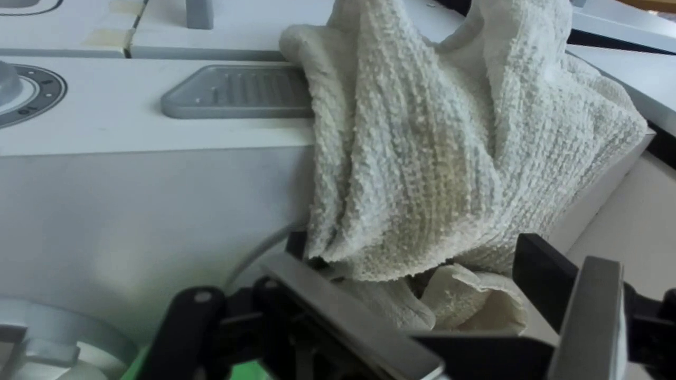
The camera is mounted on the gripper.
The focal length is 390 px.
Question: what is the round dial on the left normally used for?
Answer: choosing a setting on the machine

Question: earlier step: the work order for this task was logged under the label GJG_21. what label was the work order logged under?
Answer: it was logged under GJG_21.

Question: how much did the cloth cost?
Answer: i can't tell its price from a photo.

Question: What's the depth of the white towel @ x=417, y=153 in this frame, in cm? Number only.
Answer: 14.2

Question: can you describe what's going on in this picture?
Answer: a whitish, textured cloth is draped over the edge of a white and grey appliance with a dial on top. black and grey gripper parts reach in from the bottom of the view, and there's another bit of pale fabric lower down. a patch of bright green shows near the bottom edge.

